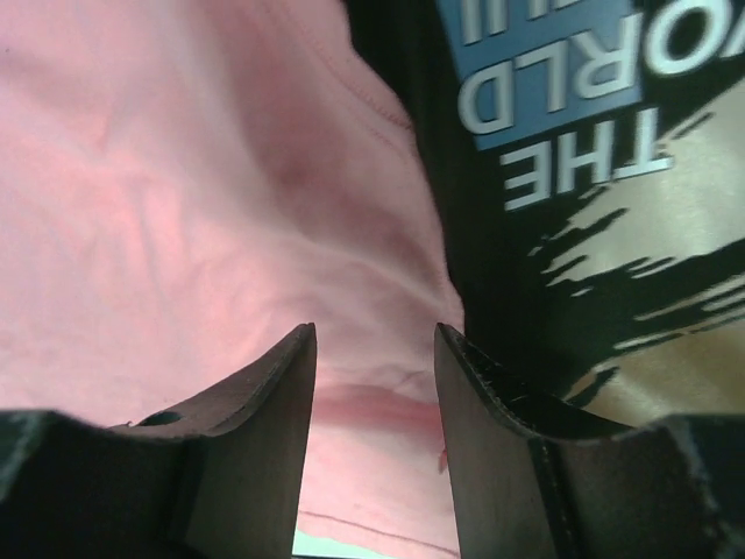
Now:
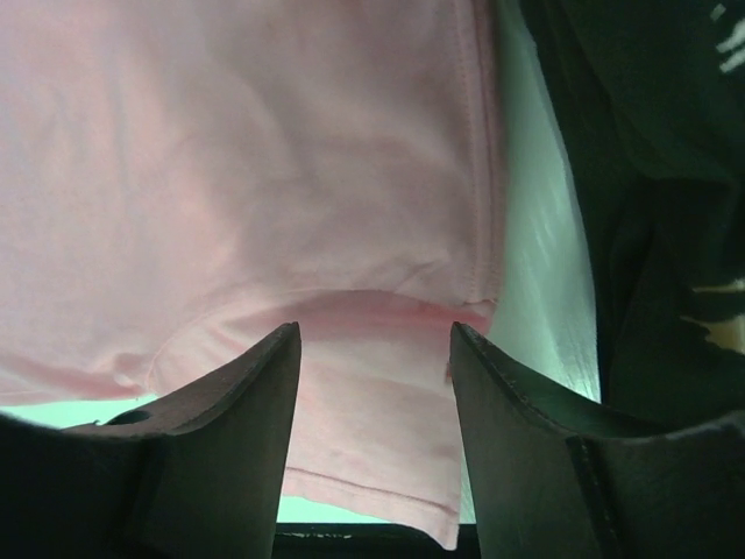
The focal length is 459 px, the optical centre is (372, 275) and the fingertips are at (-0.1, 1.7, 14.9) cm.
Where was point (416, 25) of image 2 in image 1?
[385, 197]
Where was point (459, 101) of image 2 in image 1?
[428, 255]
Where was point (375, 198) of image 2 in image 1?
[369, 319]
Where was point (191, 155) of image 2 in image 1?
[212, 275]
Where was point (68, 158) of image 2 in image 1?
[109, 270]
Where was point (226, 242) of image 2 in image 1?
[247, 339]
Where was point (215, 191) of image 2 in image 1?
[235, 301]
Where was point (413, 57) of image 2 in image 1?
[386, 221]
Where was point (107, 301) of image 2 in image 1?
[151, 377]
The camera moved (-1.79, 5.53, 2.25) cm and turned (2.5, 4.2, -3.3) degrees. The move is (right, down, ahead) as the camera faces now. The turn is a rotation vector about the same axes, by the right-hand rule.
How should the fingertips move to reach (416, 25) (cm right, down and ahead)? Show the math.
Match in image 1: (385, 197)
Lens distortion: small
Corrected for the turn = (385, 197) rotated by (-2.5, -4.2, 3.3) degrees = (355, 217)
Shift in y = 217 − 25 = 192 px
Pixels from centre = 217 − 275 = -58 px
Depth = (focal length × move down − pixels from centre × move ahead) / shift = (459 × 5.53 − (-58) × 2.25) / 192 = (2538.27 − (-130.5)) / 192 = 2668.77 / 192 = 13.9 cm
Right of the camera = (x − centre x) × depth / focal length = (416 − 372) × 13.9 / 459 = 1.3 cm
Down from the camera = (y − centre y) × depth / focal length = (25 − 275) × 13.9 / 459 = -7.6 cm
Offset = (right, down, depth) − fingertips = (1.3, -7.6, 13.9) − (-0.1, 1.7, 14.9) = (1.4, -9.3, -1.0) cm
Would closing now pinch that exact spot? no
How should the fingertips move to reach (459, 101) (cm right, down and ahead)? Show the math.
Match in image 1: (428, 255)
Lens distortion: small
Corrected for the turn = (428, 255) rotated by (-2.5, -4.2, 3.3) degrees = (395, 277)
Shift in y = 277 − 101 = 176 px
Pixels from centre = 277 − 275 = 2 px
Depth = (focal length × move down − pixels from centre × move ahead) / shift = (459 × 5.53 − 2 × 2.25) / 176 = (2538.27 − 4.5) / 176 = 2533.77 / 176 = 14.4 cm
Right of the camera = (x − centre x) × depth / focal length = (459 − 372) × 14.4 / 459 = 2.7 cm
Down from the camera = (y − centre y) × depth / focal length = (101 − 275) × 14.4 / 459 = -5.5 cm
Offset = (right, down, depth) − fingertips = (2.7, -5.5, 14.4) − (-0.1, 1.7, 14.9) = (2.8, -7.2, -0.5) cm
Would closing now pinch that exact spot? no
